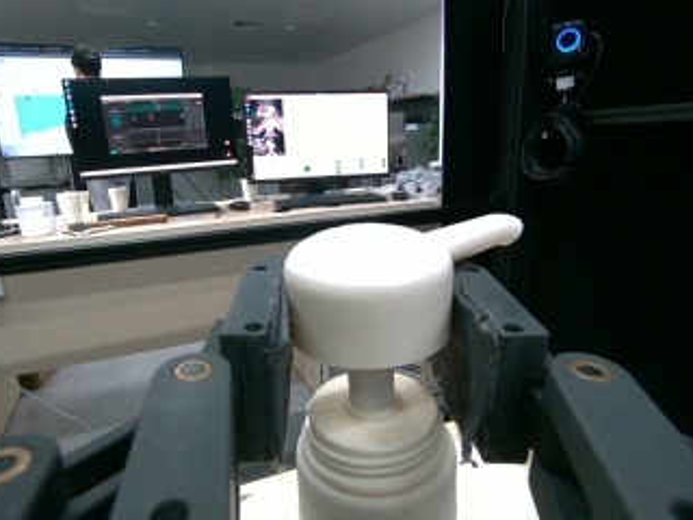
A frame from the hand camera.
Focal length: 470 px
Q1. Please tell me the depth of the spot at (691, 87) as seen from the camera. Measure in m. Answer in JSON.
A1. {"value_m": 1.01}

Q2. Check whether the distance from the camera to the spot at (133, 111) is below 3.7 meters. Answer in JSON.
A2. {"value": true}

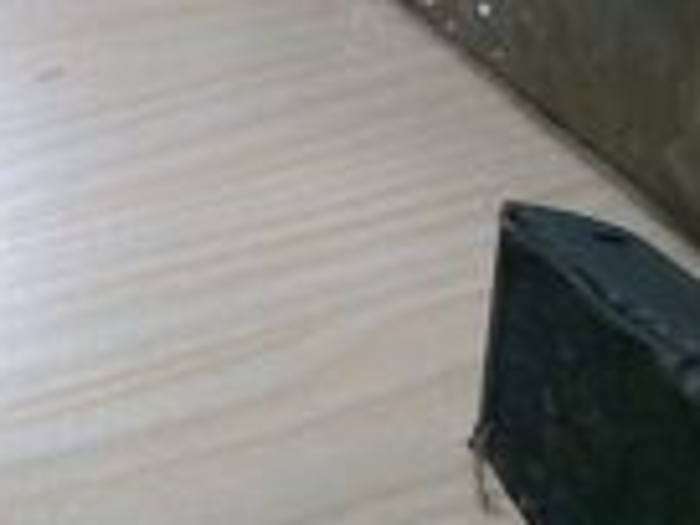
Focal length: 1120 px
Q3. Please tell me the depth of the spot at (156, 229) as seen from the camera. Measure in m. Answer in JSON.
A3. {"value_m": 0.25}

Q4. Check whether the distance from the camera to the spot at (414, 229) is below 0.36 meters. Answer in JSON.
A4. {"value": true}

